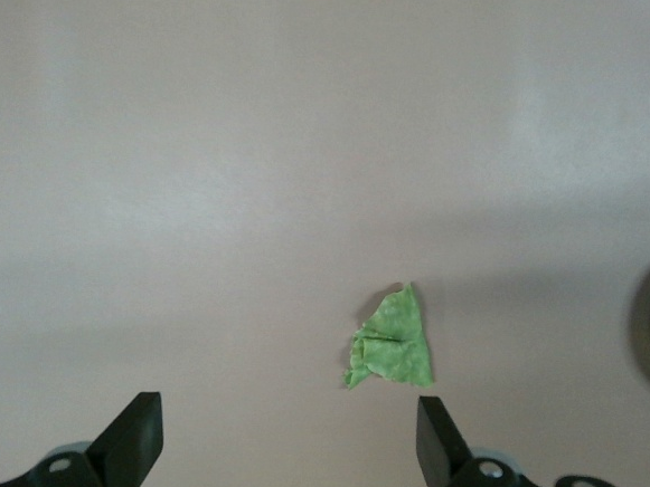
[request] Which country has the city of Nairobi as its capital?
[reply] Kenya
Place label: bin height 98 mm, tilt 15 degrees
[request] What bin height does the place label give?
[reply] 98 mm
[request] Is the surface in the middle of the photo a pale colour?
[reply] Yes
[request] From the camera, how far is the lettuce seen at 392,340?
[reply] 45.5cm
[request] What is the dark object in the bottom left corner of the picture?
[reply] A gripper finger
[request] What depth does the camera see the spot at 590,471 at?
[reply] 46.5cm
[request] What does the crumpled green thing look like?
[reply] A piece of leaf, like lettuce
